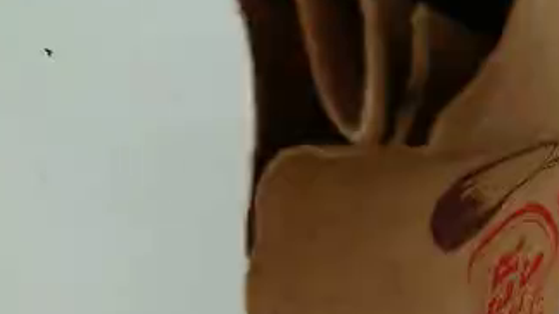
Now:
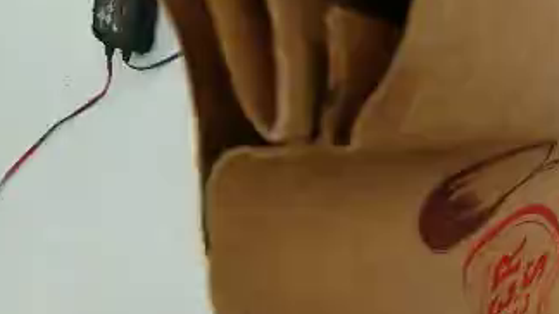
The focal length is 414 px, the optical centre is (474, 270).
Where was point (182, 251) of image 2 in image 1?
[44, 215]
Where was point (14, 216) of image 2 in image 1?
out of view
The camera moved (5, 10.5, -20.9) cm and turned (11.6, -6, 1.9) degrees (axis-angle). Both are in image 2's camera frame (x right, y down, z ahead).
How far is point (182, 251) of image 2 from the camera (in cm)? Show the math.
In image 1: (44, 215)
Lens distortion: too large to triangulate
Depth by eye ≈ 86.1 cm
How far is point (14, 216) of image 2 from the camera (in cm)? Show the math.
In image 1: out of view, so can't triangulate
Depth by eye ≈ 88.5 cm
